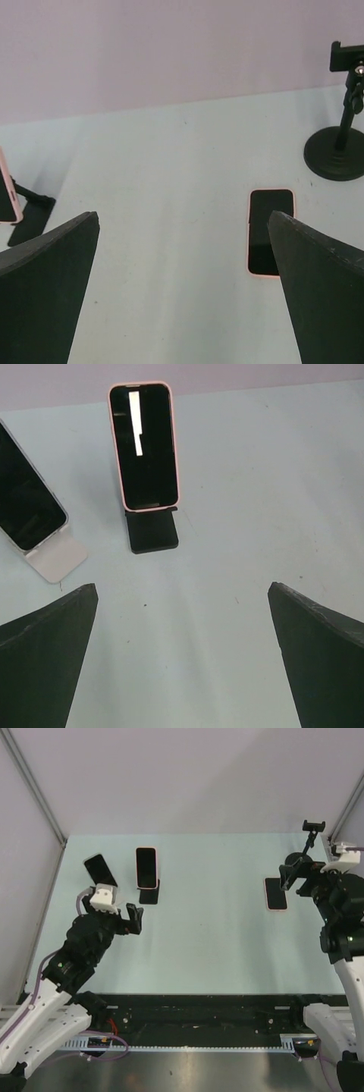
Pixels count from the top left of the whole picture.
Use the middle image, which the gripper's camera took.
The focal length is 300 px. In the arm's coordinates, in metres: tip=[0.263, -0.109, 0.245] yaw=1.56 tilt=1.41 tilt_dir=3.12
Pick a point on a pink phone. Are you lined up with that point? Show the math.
Pink phone: pixel (143, 446)
Where the gripper would land if lowered straight down: (172, 664)
Offset right in the picture ≈ -0.041 m
Offset up in the picture ≈ 0.230 m
Picture right, in the arm's axes = (cos(yaw), sin(yaw)) = (cos(1.56), sin(1.56)) = (0.011, 1.000)
Picture up, in the arm's axes = (-sin(yaw), cos(yaw)) = (-1.000, 0.011)
Move = offset right × picture right + offset up × picture up = -0.041 × (0.011, 1.000) + 0.230 × (-1.000, 0.011) = (-0.230, -0.038) m
Goal = tip + move = (0.263, -0.109) + (-0.230, -0.038) = (0.033, -0.147) m
Distance to move = √((-0.230)² + (-0.038)²) = 0.233 m
Lined up (within 0.02 m)? 0.233 ≥ 0.02, so no
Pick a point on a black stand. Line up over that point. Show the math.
Black stand: pixel (153, 529)
Where the gripper would land if lowered straight down: (172, 664)
Offset right in the picture ≈ -0.031 m
Offset up in the picture ≈ 0.190 m
Picture right, in the arm's axes = (cos(yaw), sin(yaw)) = (cos(1.56), sin(1.56)) = (0.011, 1.000)
Picture up, in the arm's axes = (-sin(yaw), cos(yaw)) = (-1.000, 0.011)
Move = offset right × picture right + offset up × picture up = -0.031 × (0.011, 1.000) + 0.190 × (-1.000, 0.011) = (-0.190, -0.029) m
Goal = tip + move = (0.263, -0.109) + (-0.190, -0.029) = (0.073, -0.138) m
Distance to move = √((-0.190)² + (-0.029)²) = 0.192 m
Lined up to begin with (within 0.02 m)? 0.192 ≥ 0.02, so no
